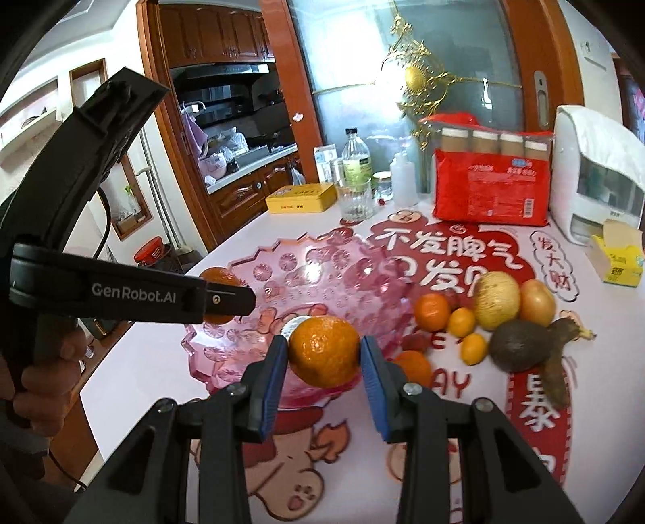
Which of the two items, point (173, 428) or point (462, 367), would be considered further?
point (462, 367)

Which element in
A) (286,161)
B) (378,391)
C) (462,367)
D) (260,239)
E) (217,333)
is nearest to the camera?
(378,391)

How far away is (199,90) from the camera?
1.415 m

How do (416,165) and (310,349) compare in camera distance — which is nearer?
(310,349)

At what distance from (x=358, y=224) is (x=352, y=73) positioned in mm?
459

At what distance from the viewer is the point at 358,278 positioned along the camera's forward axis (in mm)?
338

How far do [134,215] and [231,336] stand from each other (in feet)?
5.068

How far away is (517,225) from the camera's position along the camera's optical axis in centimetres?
42.0

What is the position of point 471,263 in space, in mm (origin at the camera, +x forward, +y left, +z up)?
(363, -250, 25)

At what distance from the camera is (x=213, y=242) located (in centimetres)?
131.8

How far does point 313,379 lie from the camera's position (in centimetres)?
11.7

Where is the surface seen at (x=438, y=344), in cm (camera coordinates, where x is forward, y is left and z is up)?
(26.4, -13.6, -8.0)

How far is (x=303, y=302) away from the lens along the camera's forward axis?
36.6cm

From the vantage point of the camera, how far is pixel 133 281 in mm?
63

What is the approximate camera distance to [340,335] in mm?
118

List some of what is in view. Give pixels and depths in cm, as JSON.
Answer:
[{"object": "bright orange", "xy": [325, 351], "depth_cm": 11.5}, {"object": "red mat", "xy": [452, 246], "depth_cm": 40.9}]

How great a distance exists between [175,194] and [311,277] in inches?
49.98

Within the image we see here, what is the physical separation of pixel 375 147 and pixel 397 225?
290 mm
